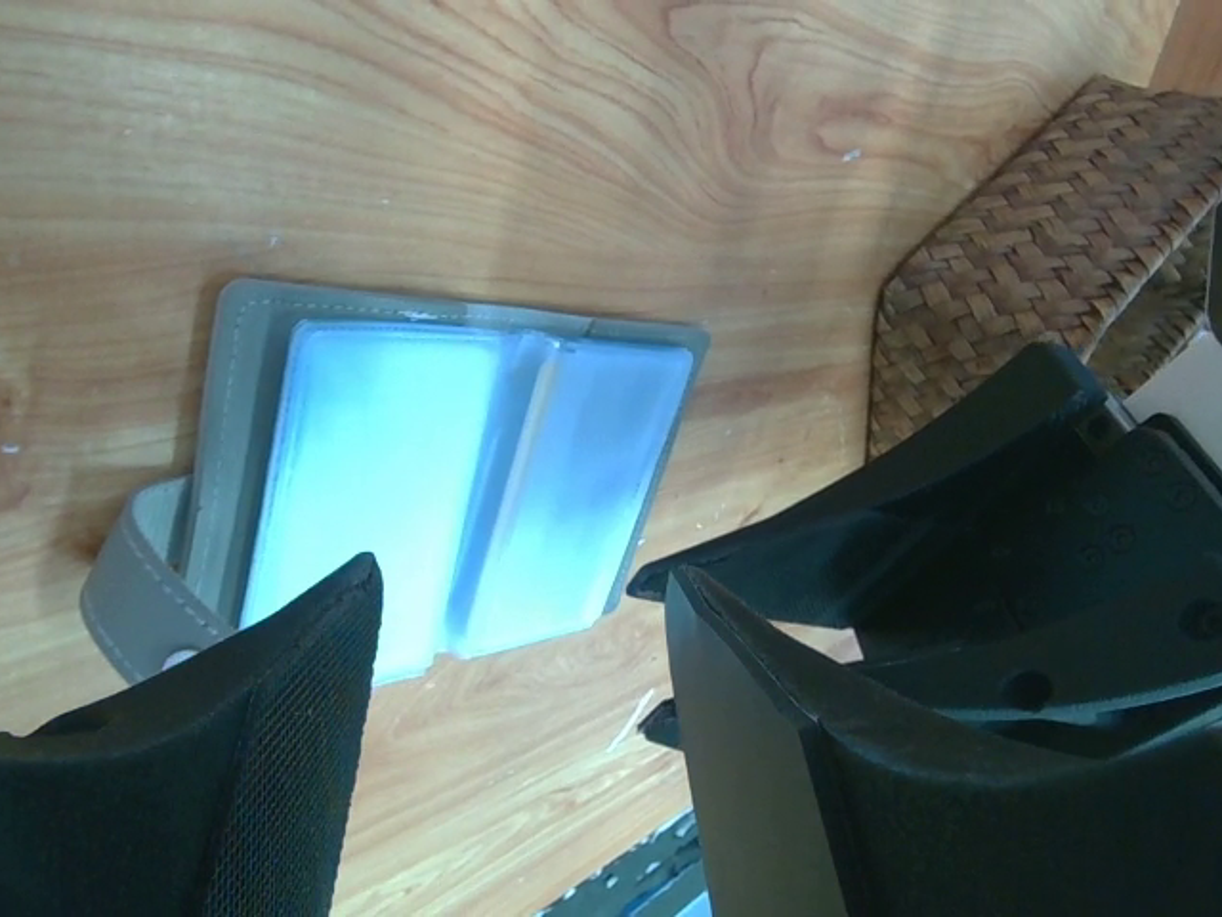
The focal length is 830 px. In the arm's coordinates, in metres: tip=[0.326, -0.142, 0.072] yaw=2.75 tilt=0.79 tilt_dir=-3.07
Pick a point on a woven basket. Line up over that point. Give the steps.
Woven basket: at (1068, 256)
Going straight down, the gripper lands at: (370, 456)
Error right in the image ~ 0.281 m
Error up in the image ~ 0.001 m
Image right, in the arm's axes = (cos(yaw), sin(yaw)) = (cos(2.75), sin(2.75)) = (-0.924, 0.382)
Image up, in the arm's axes = (-sin(yaw), cos(yaw)) = (-0.382, -0.924)
Move = error right * image right + error up * image up = 0.281 * (-0.924, 0.382) + 0.001 * (-0.382, -0.924) = (-0.260, 0.106) m
Goal = tip + move = (0.326, -0.142) + (-0.260, 0.106) = (0.066, -0.036) m
Distance to move = sqrt((-0.260)**2 + 0.106**2) = 0.281 m
Lined up before the move (within 0.02 m)? 0.281 >= 0.02, so no
